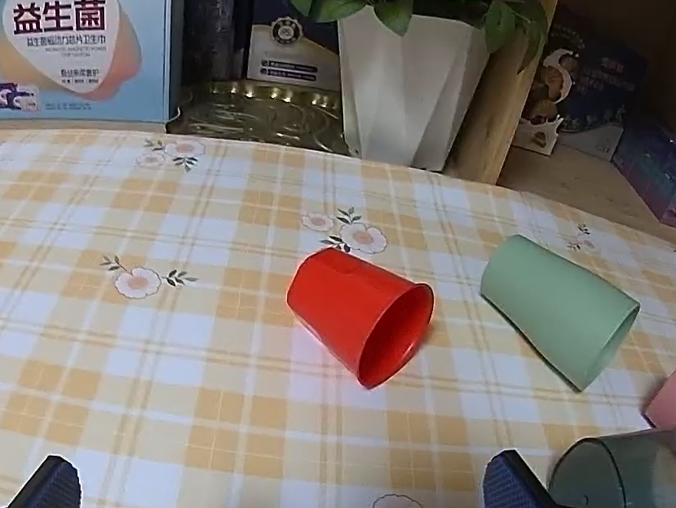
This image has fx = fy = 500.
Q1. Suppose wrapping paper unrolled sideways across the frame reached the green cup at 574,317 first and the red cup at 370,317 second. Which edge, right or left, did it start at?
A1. Right.

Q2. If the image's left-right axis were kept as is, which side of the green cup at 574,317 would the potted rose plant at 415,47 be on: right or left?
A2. Left.

